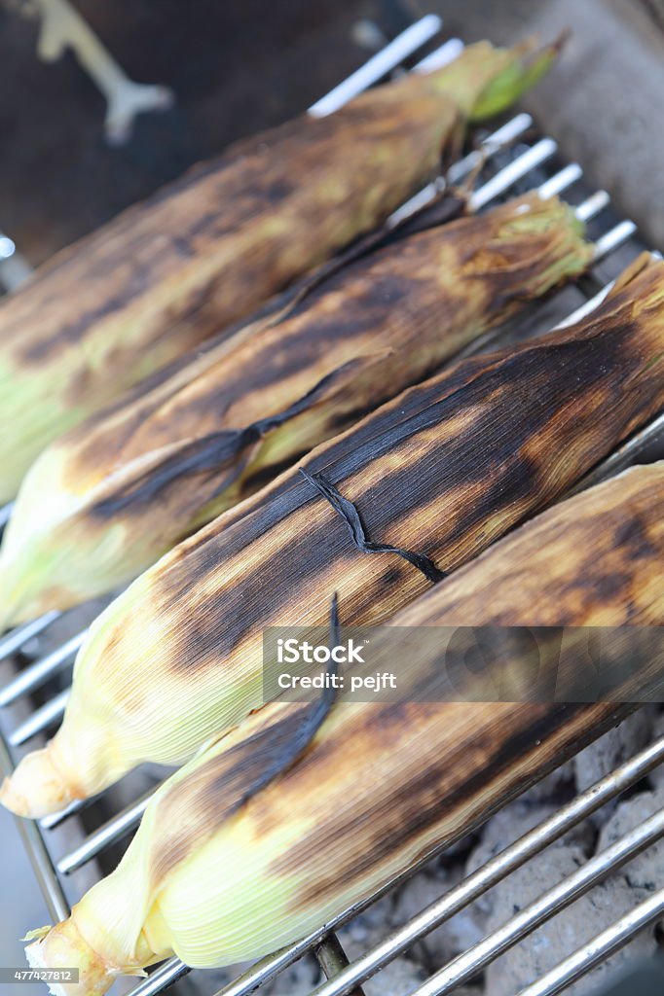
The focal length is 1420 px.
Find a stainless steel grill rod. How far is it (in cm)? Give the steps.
Pixel: (378, 65)
Opposite edges: (313, 117), (440, 17)
Span in the image = √((440 - 313)² + (117 - 17)²) = 162 px
Physical span ≈ 7.0 cm
Distance = focal length × physical span / span in the image = 1420 × 7.0 / 162 = 61.4 cm
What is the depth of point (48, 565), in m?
0.50
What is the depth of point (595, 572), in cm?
43.9
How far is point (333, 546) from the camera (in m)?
0.46
